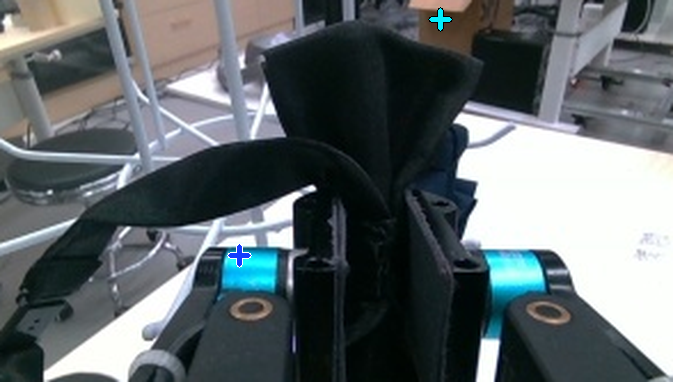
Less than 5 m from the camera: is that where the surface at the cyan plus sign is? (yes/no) Yes.
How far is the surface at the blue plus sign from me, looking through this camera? 0.09 m, roughly.
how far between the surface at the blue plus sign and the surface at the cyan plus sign I'd say 2.25 m.
